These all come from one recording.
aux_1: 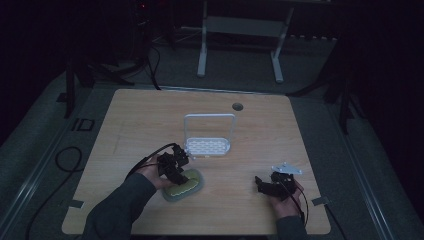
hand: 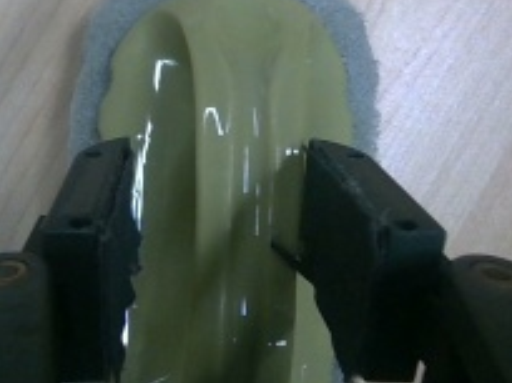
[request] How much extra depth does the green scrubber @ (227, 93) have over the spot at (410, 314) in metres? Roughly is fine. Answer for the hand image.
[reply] About 0.03 m
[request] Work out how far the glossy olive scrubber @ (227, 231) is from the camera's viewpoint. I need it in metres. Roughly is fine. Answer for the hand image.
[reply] About 0.10 m
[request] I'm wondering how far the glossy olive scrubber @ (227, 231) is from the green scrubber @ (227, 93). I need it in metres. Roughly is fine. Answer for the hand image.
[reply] About 0.03 m
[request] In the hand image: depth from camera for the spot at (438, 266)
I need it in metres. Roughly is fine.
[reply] About 0.08 m
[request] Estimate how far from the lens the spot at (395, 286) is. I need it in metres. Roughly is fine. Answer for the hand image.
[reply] About 0.08 m
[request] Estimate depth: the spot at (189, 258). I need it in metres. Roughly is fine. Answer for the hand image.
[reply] About 0.10 m
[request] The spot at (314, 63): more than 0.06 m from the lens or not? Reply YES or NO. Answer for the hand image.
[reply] YES
